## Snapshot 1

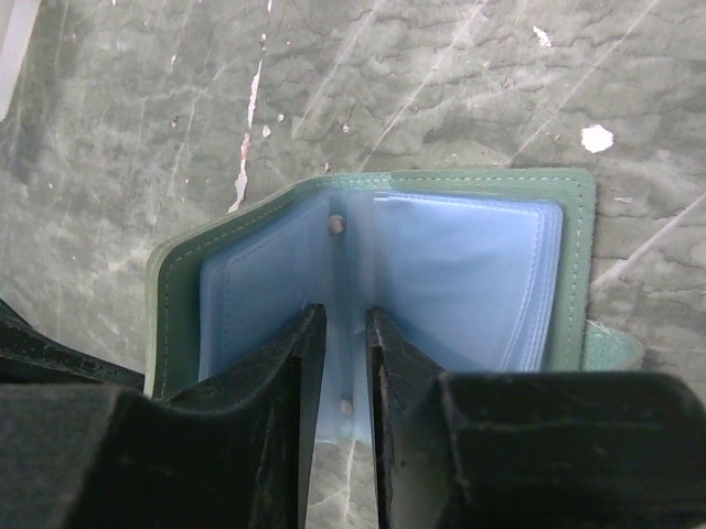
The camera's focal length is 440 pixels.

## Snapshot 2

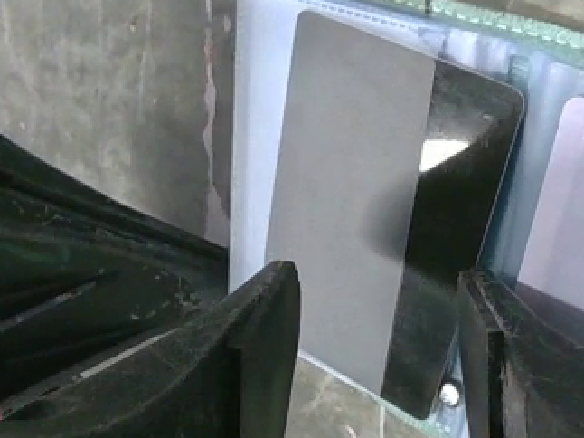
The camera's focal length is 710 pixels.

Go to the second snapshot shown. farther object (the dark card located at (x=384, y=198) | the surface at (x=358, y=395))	The surface at (x=358, y=395)
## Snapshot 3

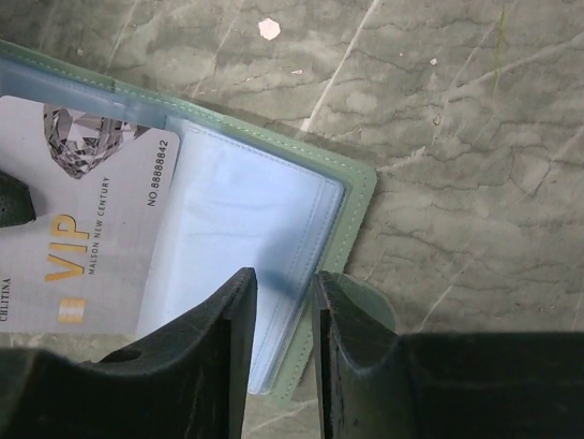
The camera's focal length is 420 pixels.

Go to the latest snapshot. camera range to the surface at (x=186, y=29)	15.0 centimeters
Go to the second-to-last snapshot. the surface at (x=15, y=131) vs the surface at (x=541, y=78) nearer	The surface at (x=541, y=78)
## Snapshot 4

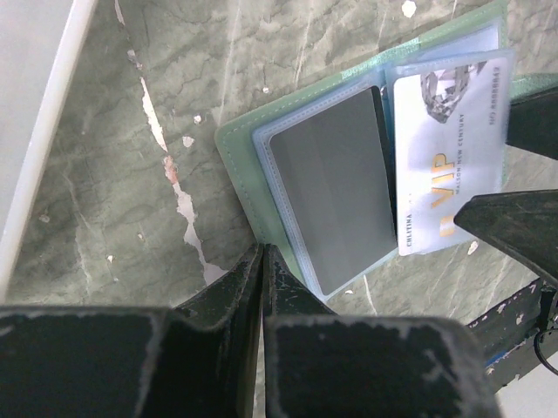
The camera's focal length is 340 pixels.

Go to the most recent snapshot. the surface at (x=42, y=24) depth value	7.0 centimeters
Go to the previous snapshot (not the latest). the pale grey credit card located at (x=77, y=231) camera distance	15.0 centimeters
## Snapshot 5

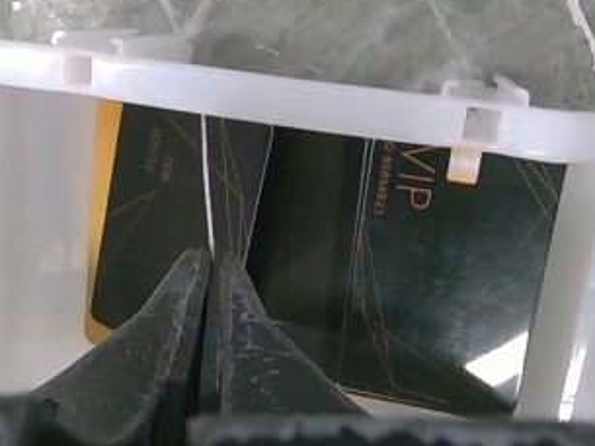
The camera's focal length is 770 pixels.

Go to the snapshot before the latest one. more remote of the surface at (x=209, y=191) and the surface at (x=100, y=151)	The surface at (x=209, y=191)
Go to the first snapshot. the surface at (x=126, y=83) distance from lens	20.1 centimeters
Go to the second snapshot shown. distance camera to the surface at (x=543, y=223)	12.9 centimeters
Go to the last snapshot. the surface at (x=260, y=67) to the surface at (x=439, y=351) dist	10.4 centimeters
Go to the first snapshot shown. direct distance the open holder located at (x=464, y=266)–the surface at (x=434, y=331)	2.4 centimeters
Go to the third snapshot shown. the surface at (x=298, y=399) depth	18.0 centimeters
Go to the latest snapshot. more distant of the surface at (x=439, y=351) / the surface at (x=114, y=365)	The surface at (x=439, y=351)
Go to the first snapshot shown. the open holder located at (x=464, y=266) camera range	12.7 centimeters
